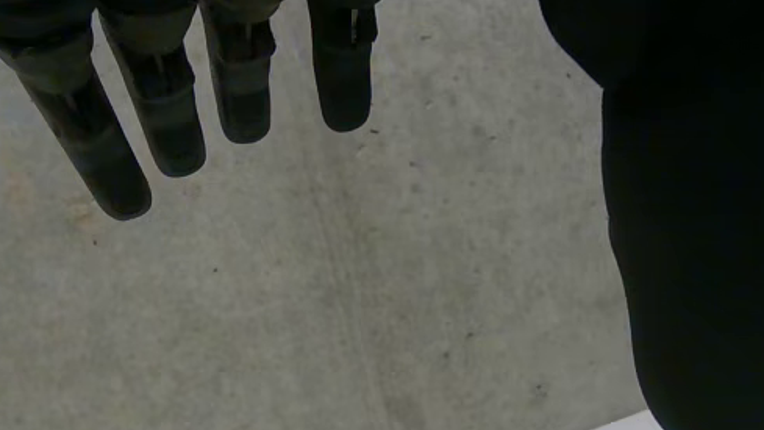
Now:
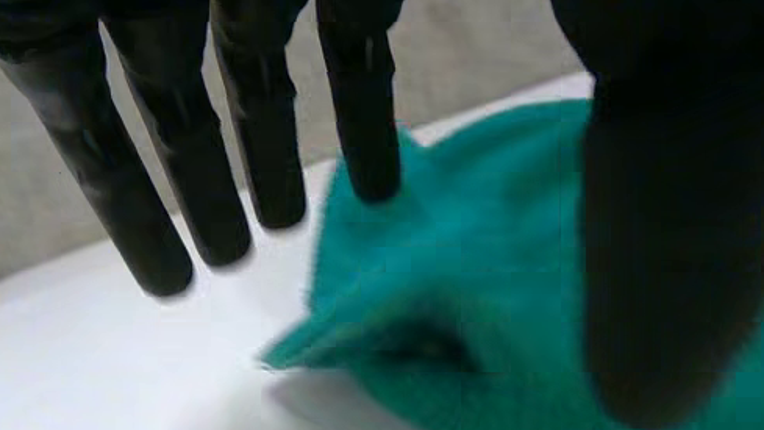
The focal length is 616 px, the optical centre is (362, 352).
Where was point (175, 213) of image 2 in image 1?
out of view
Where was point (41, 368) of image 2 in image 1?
out of view
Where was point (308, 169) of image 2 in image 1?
out of view
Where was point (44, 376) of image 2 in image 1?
out of view
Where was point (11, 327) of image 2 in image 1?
out of view
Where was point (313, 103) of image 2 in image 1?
out of view
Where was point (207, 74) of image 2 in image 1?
out of view
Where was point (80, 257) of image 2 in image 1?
out of view
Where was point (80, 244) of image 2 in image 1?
out of view
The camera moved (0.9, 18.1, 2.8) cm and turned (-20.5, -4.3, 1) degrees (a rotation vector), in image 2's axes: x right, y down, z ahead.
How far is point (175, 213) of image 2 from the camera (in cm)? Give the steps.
Match in image 1: out of view, so can't triangulate
Depth by eye ~ 69.5 cm
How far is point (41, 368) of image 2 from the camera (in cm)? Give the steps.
Match in image 1: out of view, so can't triangulate
Depth by eye ~ 38.7 cm
